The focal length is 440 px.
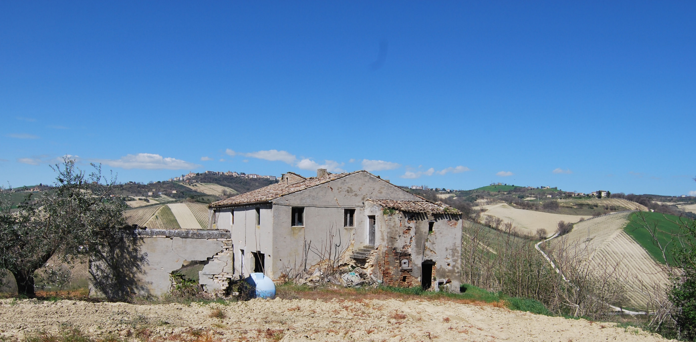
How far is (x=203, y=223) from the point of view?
40.9 metres

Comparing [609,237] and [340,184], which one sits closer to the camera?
[340,184]

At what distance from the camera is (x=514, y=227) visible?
54406 mm

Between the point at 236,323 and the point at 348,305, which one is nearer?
the point at 236,323

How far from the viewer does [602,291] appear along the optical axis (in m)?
20.2

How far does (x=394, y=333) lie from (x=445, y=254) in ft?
33.7

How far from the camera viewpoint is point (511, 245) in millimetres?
27705

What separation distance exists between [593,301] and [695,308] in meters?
7.45

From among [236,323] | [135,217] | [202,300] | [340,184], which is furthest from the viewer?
[135,217]

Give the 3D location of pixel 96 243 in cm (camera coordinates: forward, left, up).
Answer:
(1417, 814, -236)

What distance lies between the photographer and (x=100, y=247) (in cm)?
1451

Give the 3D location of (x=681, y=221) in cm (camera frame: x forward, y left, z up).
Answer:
(1452, -1096, -166)

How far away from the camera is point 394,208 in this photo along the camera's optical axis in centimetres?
2107

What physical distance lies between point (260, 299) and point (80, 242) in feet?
19.5

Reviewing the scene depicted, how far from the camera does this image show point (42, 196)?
13890 mm

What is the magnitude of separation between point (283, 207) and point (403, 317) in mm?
8830

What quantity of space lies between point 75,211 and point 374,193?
13.9 metres

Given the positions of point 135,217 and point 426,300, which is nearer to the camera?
point 426,300

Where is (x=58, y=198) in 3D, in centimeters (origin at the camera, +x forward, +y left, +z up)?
(1392, 922, -87)

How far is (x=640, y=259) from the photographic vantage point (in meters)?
38.1

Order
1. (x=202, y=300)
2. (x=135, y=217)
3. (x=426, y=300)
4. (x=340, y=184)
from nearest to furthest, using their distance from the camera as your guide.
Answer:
(x=202, y=300) → (x=426, y=300) → (x=340, y=184) → (x=135, y=217)

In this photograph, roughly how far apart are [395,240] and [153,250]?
10.7m

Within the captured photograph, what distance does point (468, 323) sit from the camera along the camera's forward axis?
14.3 meters
